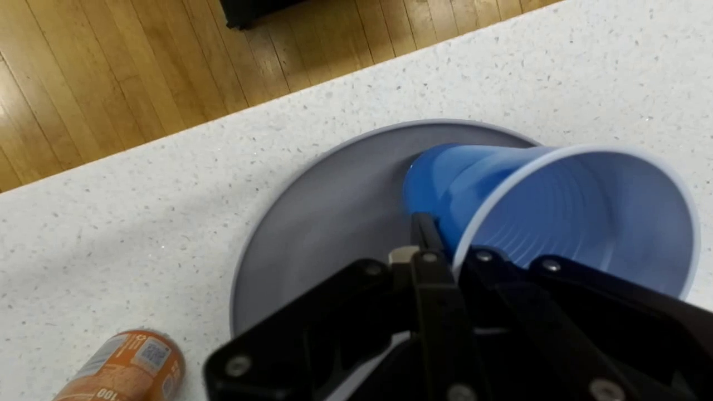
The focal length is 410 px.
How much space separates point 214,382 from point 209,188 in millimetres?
187

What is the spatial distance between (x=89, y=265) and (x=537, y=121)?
11.58 inches

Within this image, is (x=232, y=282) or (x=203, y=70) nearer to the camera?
(x=232, y=282)

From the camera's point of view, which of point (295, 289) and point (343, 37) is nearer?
point (295, 289)

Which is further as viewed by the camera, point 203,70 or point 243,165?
point 203,70

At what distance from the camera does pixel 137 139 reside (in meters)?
1.06

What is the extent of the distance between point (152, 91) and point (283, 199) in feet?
3.15

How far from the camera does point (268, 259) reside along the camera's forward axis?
0.853ft

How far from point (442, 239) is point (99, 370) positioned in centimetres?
21.4

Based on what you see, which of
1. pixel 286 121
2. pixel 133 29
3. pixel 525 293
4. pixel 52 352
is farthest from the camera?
pixel 133 29

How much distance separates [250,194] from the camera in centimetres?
25.4

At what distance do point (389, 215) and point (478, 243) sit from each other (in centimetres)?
5.8

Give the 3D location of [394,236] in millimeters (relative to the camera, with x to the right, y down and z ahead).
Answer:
(23, 23, 266)

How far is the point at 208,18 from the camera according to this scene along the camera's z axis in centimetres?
101.1

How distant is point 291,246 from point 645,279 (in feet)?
0.61

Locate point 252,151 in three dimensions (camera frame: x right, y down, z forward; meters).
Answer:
(-0.065, -0.030, 0.247)

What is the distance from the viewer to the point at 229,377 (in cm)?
8.3

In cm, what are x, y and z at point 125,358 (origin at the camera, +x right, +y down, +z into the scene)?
(-13.9, 9.4, 24.4)

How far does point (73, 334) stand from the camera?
265 millimetres

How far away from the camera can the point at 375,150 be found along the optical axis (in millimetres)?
249

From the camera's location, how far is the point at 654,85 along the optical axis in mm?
258

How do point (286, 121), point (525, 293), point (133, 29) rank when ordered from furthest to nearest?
1. point (133, 29)
2. point (286, 121)
3. point (525, 293)

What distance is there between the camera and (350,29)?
1033mm
